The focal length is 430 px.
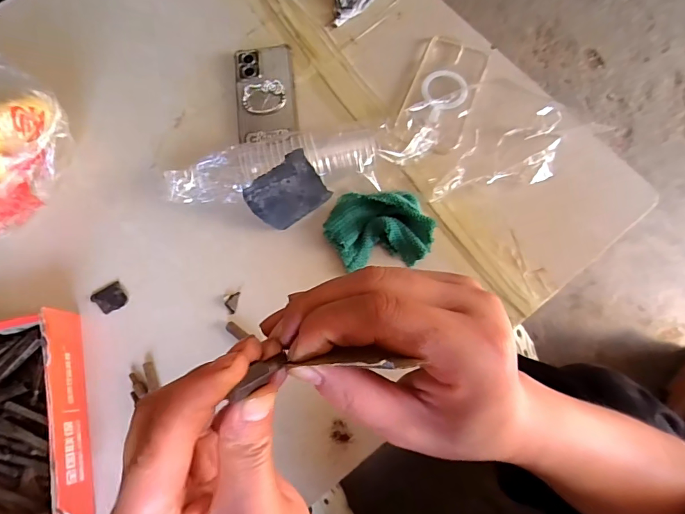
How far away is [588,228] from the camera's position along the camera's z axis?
0.484m

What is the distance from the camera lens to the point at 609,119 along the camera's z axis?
102.4 centimetres

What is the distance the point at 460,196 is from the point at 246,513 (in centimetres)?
40.9

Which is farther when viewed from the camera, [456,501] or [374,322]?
[456,501]

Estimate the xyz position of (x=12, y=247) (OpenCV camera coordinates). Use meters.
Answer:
(-0.398, -0.011, 0.527)

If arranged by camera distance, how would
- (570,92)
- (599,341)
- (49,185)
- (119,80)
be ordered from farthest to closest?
1. (570,92)
2. (599,341)
3. (119,80)
4. (49,185)

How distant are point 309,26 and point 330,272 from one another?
0.348m

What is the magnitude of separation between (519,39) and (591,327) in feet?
2.503

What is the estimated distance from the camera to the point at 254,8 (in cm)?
59.5

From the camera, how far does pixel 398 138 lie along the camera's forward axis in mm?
501

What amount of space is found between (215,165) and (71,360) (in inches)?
10.02

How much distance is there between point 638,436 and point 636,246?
0.765m

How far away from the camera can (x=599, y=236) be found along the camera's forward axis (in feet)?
1.588

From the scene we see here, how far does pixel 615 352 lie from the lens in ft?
2.696

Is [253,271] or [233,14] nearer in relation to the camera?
[253,271]

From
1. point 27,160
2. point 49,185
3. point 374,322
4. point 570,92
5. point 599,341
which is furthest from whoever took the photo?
point 570,92

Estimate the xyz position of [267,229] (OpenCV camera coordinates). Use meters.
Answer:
(-0.089, -0.032, 0.507)

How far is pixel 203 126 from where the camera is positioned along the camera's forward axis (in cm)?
55.3

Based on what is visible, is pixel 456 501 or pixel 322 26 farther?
pixel 456 501

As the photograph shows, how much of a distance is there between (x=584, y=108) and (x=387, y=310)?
3.649 ft

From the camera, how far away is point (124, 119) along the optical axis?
1.824ft

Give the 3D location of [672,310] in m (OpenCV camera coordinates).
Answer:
(0.676, 0.109, 0.848)

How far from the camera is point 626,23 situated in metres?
1.094
